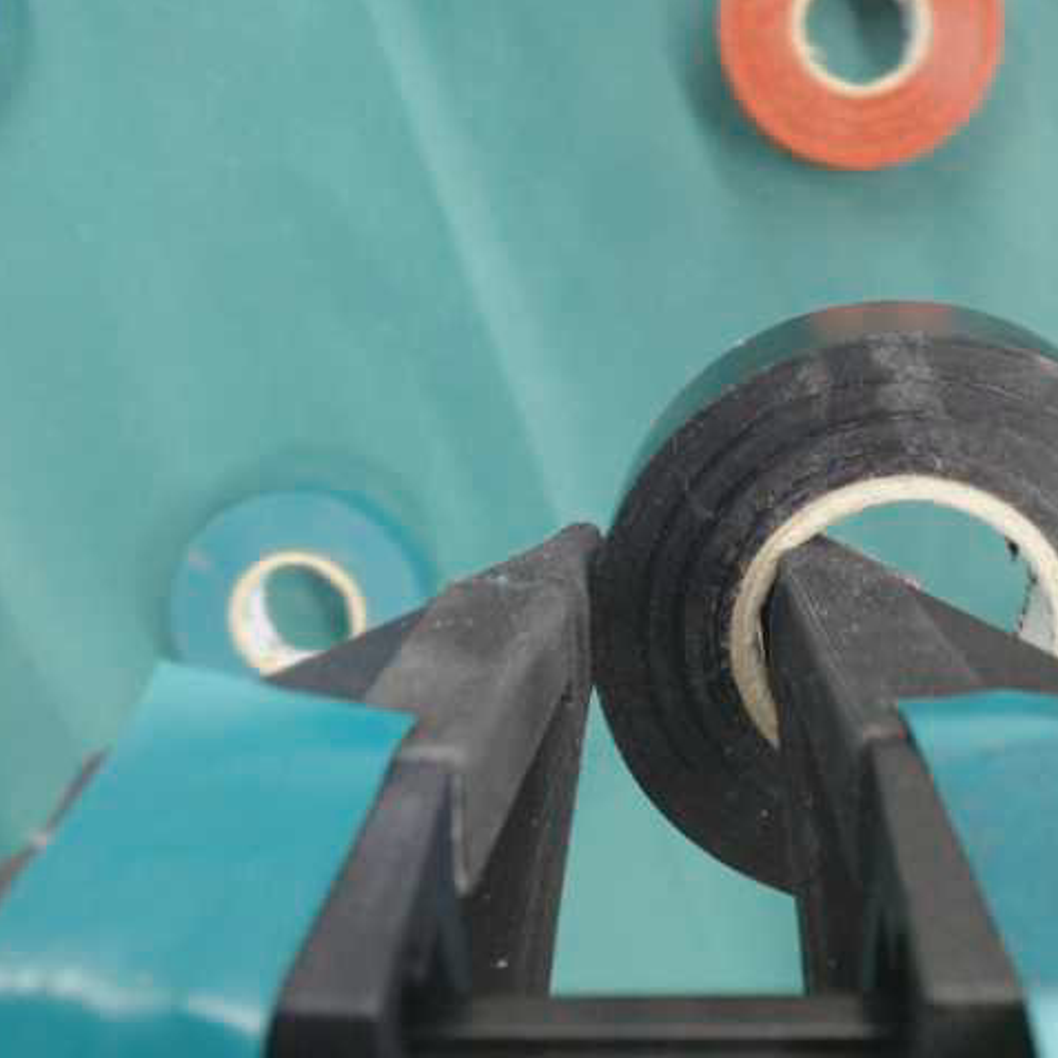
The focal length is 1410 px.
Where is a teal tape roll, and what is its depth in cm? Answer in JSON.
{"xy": [327, 535], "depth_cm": 39.9}
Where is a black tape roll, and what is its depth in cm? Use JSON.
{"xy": [914, 402], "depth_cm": 13.5}
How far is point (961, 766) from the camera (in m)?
0.092
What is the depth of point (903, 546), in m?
0.417
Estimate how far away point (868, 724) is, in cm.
9.8
